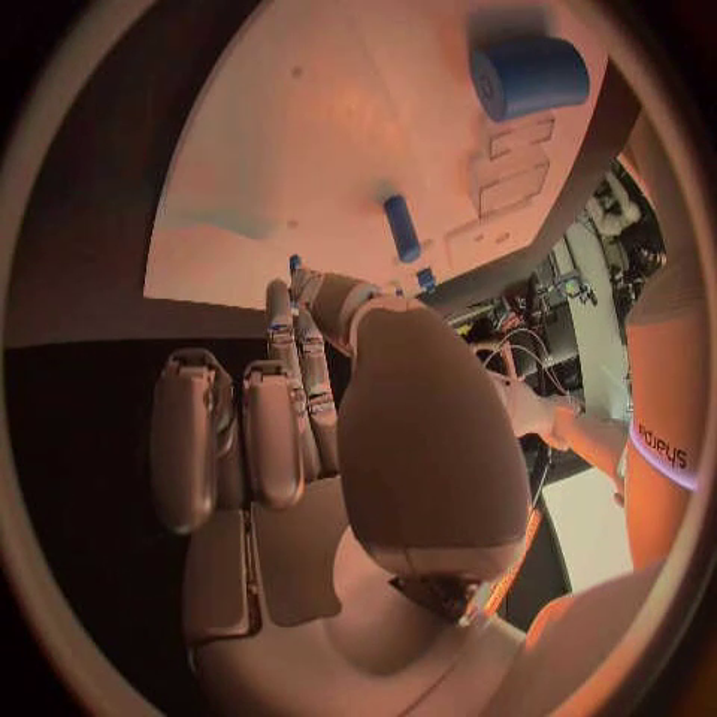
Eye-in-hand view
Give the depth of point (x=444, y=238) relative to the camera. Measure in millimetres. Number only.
203

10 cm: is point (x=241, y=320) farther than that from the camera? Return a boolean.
true

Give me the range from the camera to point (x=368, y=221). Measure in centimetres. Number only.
14.9

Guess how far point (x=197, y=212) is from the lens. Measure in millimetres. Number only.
86

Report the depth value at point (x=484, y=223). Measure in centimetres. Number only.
17.8

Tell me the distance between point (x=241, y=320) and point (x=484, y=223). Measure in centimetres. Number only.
32.4

